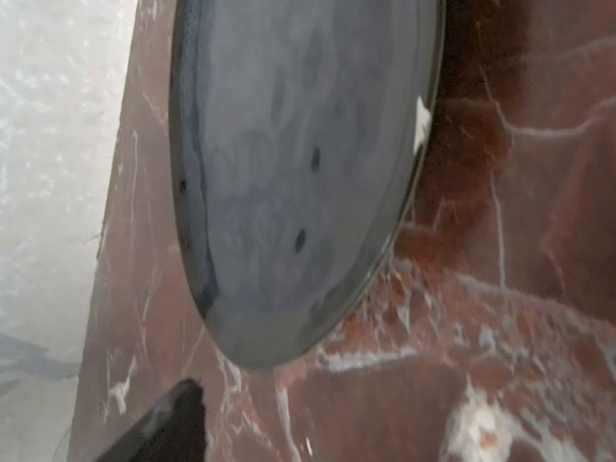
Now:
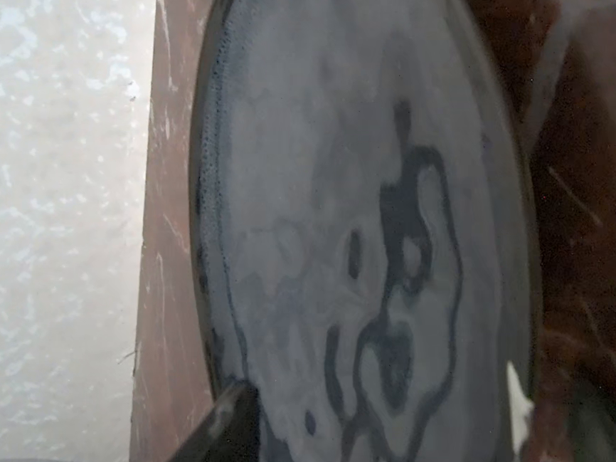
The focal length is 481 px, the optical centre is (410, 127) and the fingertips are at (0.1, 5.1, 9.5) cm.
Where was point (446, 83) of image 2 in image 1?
out of view
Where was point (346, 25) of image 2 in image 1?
out of view
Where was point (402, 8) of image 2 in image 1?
out of view
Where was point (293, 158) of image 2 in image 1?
out of view
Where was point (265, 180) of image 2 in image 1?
[242, 21]
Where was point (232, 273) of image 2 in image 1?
[204, 114]
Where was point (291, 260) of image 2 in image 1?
[260, 86]
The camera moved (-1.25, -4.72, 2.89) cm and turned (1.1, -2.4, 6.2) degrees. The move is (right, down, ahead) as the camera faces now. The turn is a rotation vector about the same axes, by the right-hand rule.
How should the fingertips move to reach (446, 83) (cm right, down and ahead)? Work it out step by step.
Same point in image 1: out of view, so can't triangulate
Estimated depth ≈ 10.3 cm
Right of the camera = (x - centre x) * depth / focal length = (446 - 410) * 10.3 / 481 = 0.8 cm
Down from the camera = (y - centre y) * depth / focal length = (83 - 127) * 10.3 / 481 = -0.9 cm
Offset = (right, down, depth) - fingertips = (0.8, -0.9, 10.3) - (0.1, 5.1, 9.5) = (0.7, -6.0, 0.8) cm
If I closed now, would that point be between the fingertips? no
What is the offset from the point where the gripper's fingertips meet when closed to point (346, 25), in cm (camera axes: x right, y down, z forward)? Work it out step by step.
Same point in image 1: out of view, so can't triangulate
Estimated depth ≈ 12.9 cm
Right of the camera ≈ -1.7 cm
Down from the camera ≈ -2.5 cm
Offset = (right, down, depth) - fingertips = (-1.7, -2.5, 12.9) - (0.1, 5.1, 9.5) = (-1.8, -7.6, 3.4) cm
If I closed now, would that point be between the fingertips? no
